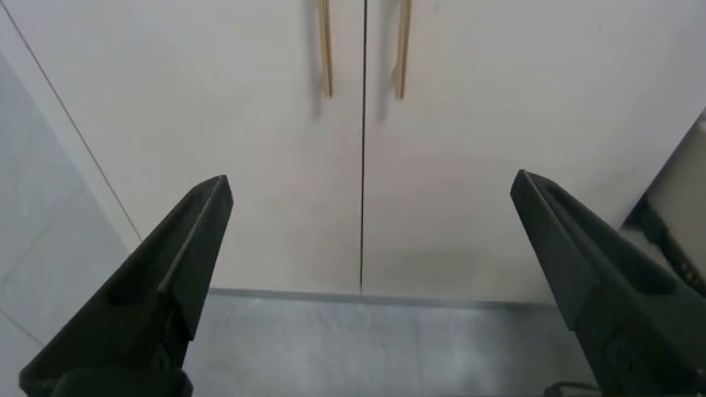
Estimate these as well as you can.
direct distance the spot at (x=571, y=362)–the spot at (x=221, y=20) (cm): 83.6
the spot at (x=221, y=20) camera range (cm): 39.0
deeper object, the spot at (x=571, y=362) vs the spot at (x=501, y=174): spot at (x=571, y=362)
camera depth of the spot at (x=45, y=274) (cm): 49.2
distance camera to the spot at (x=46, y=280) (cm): 49.4
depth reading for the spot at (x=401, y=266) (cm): 66.1
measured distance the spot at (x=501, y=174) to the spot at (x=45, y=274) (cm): 61.6
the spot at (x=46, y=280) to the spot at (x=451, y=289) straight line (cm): 62.5
